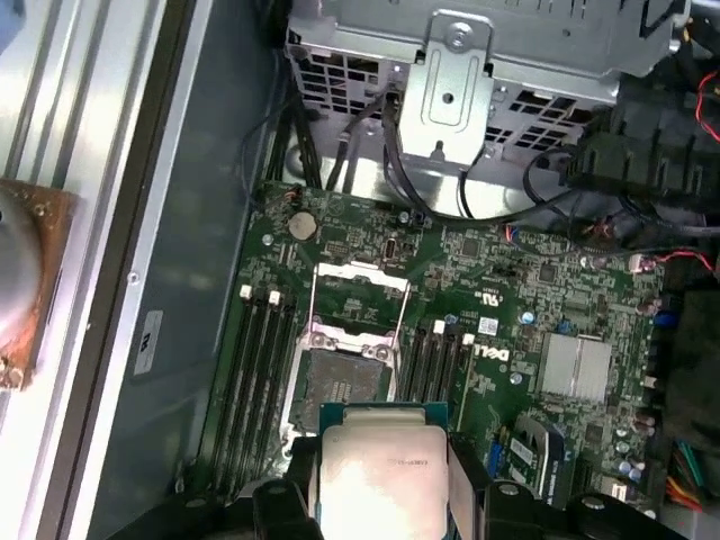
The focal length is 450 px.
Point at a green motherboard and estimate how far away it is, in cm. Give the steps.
Pixel: (531, 343)
Opposite edges: (223, 340), (645, 357)
Span in pixels = sqrt((645 - 223)^2 + (357 - 340)^2) = 422 px
Real span: about 30.4 cm
Distance = focal length * real span / span in pixels = 450 * 30.4 / 422 = 32.4 cm
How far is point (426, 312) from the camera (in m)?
0.322
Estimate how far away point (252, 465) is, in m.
0.313
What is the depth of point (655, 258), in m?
0.321
